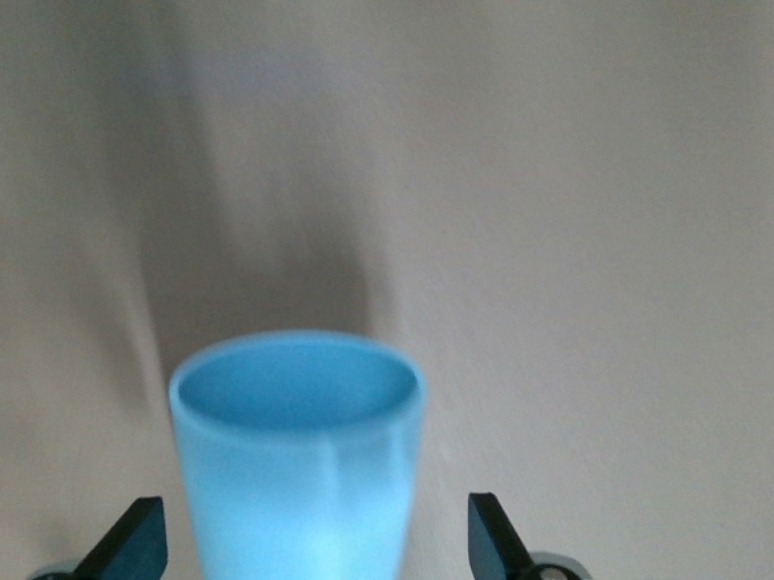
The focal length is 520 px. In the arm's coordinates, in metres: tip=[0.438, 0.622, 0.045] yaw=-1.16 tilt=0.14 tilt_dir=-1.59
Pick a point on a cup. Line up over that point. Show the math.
Cup: pixel (299, 423)
Spot straight below the gripper: (317, 503)
Offset right in the picture ≈ -0.004 m
Offset up in the picture ≈ 0.016 m
Picture right, in the arm's axes = (cos(yaw), sin(yaw)) = (cos(-1.16), sin(-1.16)) = (0.399, -0.917)
Picture up, in the arm's axes = (-sin(yaw), cos(yaw)) = (0.917, 0.399)
Move = offset right × picture right + offset up × picture up = -0.004 × (0.399, -0.917) + 0.016 × (0.917, 0.399) = (0.013, 0.010) m
New position = tip + move = (0.438, 0.622) + (0.013, 0.010) = (0.451, 0.632) m
Length of the move = √(0.013² + 0.010²) = 0.016 m
Lined up already (within 0.02 m)? 0.016 < 0.02, so yes
